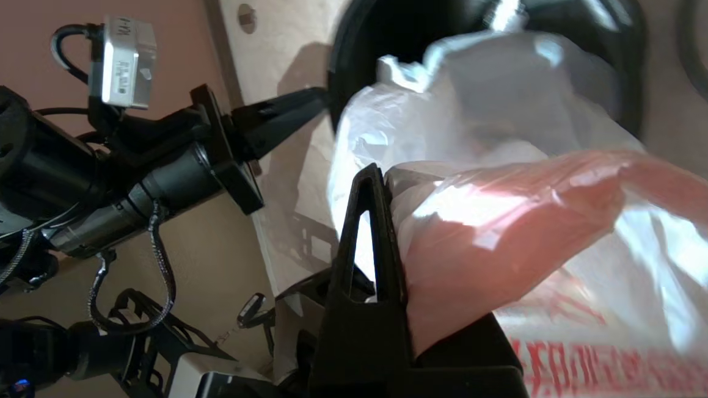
### Between point x=96, y=215 and point x=250, y=232, how much farther out is the latter?
roughly 0.860 meters

### At what distance from the camera does point x=27, y=55 appear?
roughly 0.632 meters

### Can you tell how far point x=688, y=135 is from the camera?
roughly 0.433 meters

### Find the depth of point x=311, y=158.
roughly 0.890 meters

